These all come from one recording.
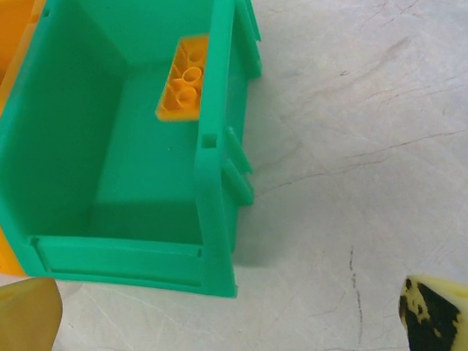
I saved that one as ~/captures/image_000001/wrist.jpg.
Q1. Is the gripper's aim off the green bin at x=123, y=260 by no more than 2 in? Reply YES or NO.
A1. NO.

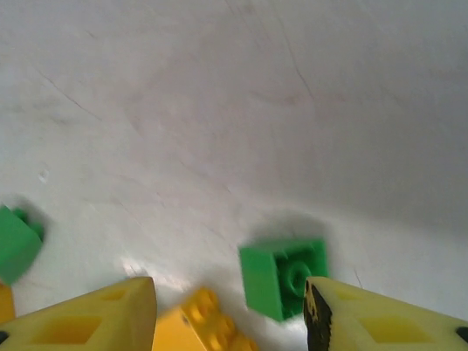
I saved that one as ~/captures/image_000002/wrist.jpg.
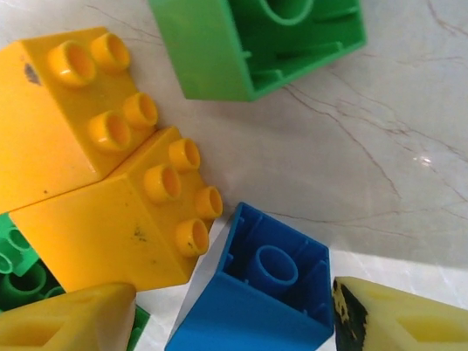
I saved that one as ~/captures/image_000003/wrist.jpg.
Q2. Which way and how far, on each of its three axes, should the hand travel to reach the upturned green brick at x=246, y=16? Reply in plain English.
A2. In the end effector's own frame, reaching the upturned green brick at x=246, y=16 takes a move of 0.1 in right, 2.7 in up and 0.1 in forward.

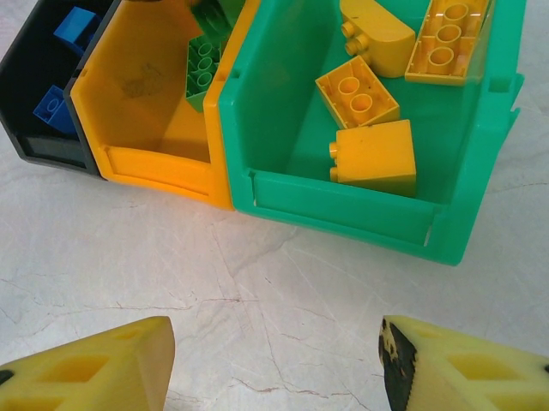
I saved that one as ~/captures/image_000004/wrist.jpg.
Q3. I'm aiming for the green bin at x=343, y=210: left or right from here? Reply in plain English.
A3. The green bin at x=343, y=210 lies to the gripper's right.

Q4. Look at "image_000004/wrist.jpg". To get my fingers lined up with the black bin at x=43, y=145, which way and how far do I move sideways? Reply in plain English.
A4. Measured left/right from the fingertips, the black bin at x=43, y=145 sits 7.9 in left.

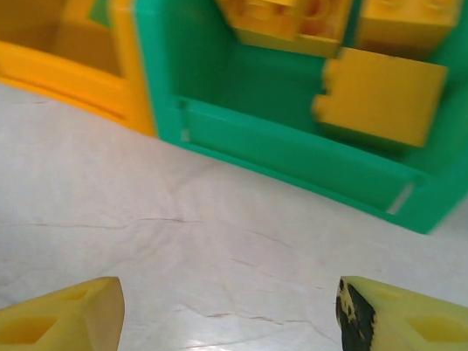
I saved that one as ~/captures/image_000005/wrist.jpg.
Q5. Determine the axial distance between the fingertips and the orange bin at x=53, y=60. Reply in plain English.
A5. Depth-wise, along the approach, the orange bin at x=53, y=60 lies in front of the fingers by 4.1 in.

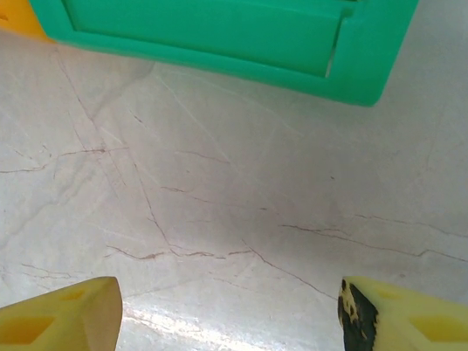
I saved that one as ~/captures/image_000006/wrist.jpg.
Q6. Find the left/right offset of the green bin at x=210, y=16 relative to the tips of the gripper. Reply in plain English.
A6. Measured sideways from the fingers, the position of the green bin at x=210, y=16 is 0.2 in left.

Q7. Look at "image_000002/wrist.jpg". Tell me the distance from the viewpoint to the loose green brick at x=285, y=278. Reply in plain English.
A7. The depth of the loose green brick at x=285, y=278 is 6.1 in.

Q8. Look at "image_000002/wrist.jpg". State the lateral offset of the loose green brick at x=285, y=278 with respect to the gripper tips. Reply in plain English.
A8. In the left-right direction, the loose green brick at x=285, y=278 is displaced from the claw by 1.0 in right.

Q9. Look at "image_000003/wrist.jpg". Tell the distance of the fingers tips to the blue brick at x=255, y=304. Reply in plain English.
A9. The blue brick at x=255, y=304 sits 0.5 in from the gripper's fingertips.

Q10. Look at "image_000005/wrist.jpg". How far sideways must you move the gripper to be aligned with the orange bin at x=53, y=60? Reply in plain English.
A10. The sideways correction needed to align the end effector with the orange bin at x=53, y=60 is 3.4 in left.

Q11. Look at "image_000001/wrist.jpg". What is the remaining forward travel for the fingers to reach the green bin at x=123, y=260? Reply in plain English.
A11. Along the tool axis, the green bin at x=123, y=260 sits beyond the tool tip by 2.5 in.

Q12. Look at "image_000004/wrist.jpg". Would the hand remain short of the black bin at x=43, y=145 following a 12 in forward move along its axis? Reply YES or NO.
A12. NO.

